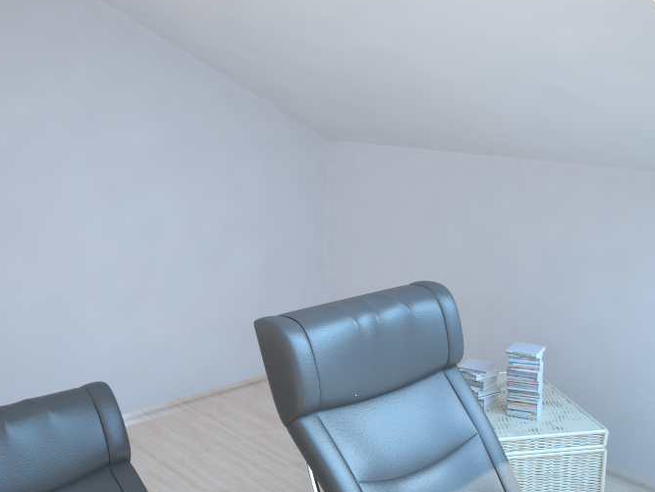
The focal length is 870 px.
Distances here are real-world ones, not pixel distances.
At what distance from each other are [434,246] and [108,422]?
265 cm

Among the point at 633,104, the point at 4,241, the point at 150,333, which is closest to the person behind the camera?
the point at 633,104

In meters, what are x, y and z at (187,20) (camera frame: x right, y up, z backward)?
(-0.69, 1.11, -4.27)

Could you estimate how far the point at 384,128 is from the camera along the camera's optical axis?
4848 mm

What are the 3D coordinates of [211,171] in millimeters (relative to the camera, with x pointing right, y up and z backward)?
(-676, 435, -5066)

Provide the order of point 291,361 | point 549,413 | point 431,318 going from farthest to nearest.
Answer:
point 549,413 → point 431,318 → point 291,361

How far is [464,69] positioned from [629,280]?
1334mm

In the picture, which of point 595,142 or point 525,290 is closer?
point 595,142

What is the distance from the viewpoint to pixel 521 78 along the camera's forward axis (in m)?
3.44

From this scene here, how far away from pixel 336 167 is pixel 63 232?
1.83 m

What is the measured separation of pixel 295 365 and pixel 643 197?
2.20 m

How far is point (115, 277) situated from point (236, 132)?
44.0 inches

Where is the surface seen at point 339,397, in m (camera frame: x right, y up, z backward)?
(0.04, -0.46, -2.62)

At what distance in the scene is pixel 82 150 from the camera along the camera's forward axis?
452 cm

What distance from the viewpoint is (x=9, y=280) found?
14.3 ft

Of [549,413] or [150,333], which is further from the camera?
[150,333]

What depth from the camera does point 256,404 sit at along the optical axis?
5.18 meters

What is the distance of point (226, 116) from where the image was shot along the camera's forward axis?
5070 millimetres

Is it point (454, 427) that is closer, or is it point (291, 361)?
point (291, 361)

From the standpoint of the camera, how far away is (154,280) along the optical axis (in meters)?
4.93

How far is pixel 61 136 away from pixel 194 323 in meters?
1.37

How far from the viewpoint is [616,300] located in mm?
4168

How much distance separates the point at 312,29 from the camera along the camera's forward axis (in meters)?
3.76
